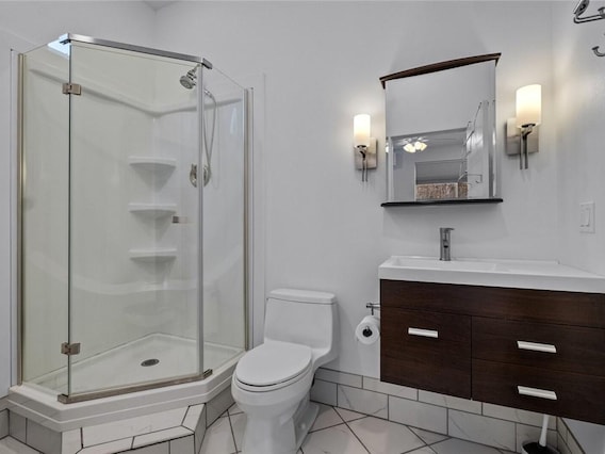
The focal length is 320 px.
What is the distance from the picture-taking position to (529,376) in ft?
3.94

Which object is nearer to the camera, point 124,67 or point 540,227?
point 540,227

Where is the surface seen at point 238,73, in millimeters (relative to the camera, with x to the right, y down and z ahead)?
(-446, -1062, 2228)

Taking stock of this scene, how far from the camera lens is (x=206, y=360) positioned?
1845 mm

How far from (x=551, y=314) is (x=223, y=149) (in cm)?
184

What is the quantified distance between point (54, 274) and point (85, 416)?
0.76m

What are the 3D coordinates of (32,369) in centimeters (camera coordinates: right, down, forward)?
(-145, 76, 171)

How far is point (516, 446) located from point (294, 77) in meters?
2.34

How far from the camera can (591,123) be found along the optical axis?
1.24m

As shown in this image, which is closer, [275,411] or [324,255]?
[275,411]

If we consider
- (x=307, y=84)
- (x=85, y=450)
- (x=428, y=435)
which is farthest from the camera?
(x=307, y=84)

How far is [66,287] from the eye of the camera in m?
1.74

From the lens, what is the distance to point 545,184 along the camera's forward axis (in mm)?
1568

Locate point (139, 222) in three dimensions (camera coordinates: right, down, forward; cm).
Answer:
(-110, -3, 216)

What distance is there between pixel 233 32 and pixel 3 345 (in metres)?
2.32

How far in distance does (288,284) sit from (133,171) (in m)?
1.23

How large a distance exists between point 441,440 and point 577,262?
1074 millimetres

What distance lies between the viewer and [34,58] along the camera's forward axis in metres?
1.71

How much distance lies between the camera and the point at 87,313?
1881mm

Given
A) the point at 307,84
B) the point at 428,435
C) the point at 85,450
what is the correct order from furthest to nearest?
the point at 307,84
the point at 428,435
the point at 85,450

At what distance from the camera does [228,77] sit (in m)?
2.15

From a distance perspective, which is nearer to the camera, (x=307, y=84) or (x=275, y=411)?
(x=275, y=411)

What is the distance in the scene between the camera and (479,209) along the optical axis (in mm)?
1676
